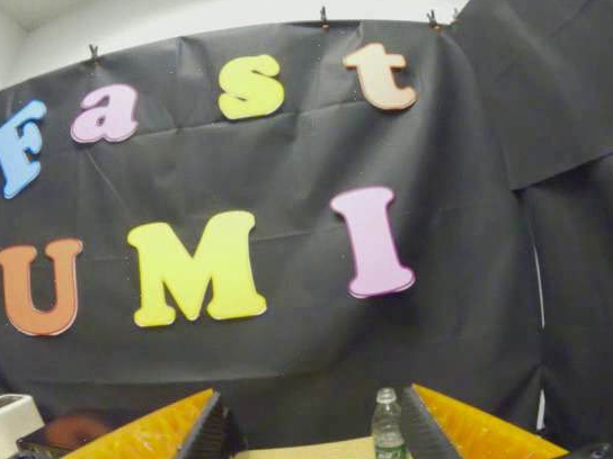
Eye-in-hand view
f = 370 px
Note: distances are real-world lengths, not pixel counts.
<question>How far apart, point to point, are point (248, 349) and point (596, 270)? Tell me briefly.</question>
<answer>The distance is about 89.1cm.</answer>
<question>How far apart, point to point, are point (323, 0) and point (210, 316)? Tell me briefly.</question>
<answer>The distance is about 134.1cm.</answer>
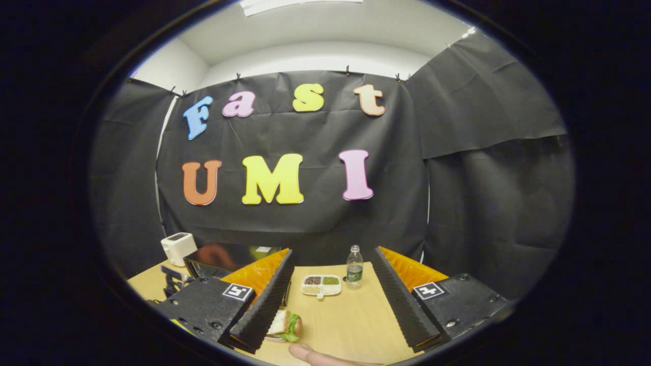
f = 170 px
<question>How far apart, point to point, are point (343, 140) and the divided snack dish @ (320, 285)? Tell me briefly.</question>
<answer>The distance is about 85.7cm.</answer>
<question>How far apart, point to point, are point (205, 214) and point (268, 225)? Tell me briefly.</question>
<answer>The distance is about 41.1cm.</answer>
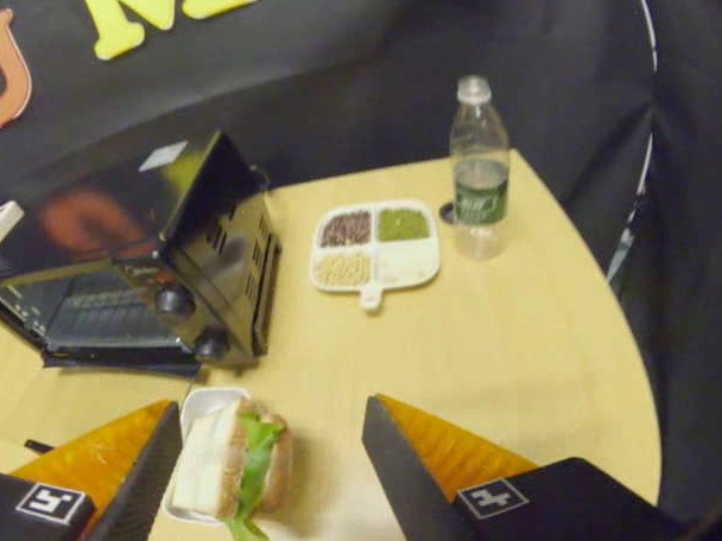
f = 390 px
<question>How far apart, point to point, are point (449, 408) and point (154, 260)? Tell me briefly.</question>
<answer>The distance is about 30.1cm.</answer>
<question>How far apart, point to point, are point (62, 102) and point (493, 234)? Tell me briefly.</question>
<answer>The distance is about 82.3cm.</answer>
